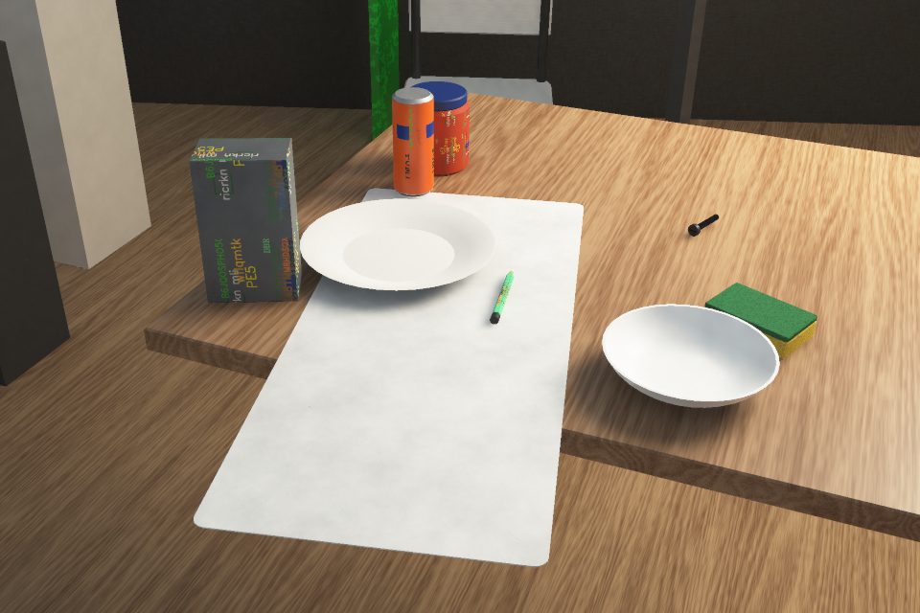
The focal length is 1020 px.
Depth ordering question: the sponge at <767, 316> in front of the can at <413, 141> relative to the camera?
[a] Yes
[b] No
a
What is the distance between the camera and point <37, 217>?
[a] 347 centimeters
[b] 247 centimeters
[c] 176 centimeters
b
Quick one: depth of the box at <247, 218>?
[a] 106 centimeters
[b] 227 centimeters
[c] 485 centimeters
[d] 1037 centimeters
a
